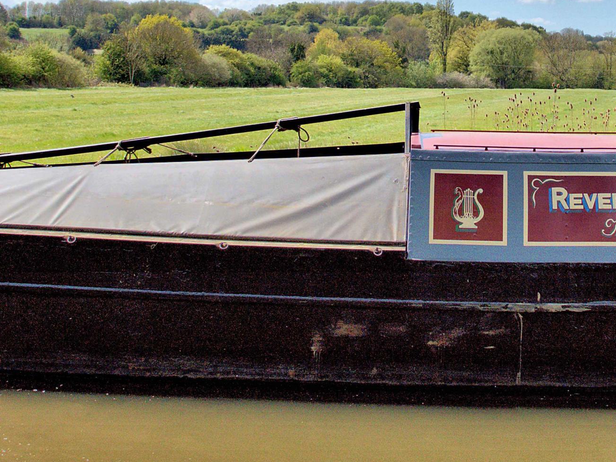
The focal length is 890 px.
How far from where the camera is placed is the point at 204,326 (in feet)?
18.8

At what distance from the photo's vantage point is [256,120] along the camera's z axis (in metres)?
28.1

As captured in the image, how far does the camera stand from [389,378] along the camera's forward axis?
557cm

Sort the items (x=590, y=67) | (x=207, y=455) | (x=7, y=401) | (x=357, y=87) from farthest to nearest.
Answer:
(x=357, y=87) → (x=590, y=67) → (x=7, y=401) → (x=207, y=455)

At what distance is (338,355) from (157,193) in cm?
162

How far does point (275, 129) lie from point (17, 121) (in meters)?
22.0

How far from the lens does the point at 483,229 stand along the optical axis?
5406 mm

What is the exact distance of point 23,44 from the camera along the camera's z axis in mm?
59188

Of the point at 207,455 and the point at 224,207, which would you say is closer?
the point at 207,455

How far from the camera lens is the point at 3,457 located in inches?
197

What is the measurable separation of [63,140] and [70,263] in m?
18.2

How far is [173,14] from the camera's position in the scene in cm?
8026

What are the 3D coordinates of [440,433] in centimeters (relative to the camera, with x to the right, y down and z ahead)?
(78, 115, 513)

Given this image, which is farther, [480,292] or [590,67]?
[590,67]

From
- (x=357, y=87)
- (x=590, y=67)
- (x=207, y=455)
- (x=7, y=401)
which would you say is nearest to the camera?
(x=207, y=455)

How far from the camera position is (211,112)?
31.2m

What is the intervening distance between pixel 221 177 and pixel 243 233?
0.60 m

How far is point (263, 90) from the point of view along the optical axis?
143 ft

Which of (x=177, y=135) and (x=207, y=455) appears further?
(x=177, y=135)

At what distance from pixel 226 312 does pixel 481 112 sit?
56.1 feet

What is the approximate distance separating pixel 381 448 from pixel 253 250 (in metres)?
1.42

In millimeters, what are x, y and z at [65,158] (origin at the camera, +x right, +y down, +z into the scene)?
(-4628, -1470, 18103)

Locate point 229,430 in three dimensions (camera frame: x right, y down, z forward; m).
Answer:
(-0.41, 1.11, 5.27)
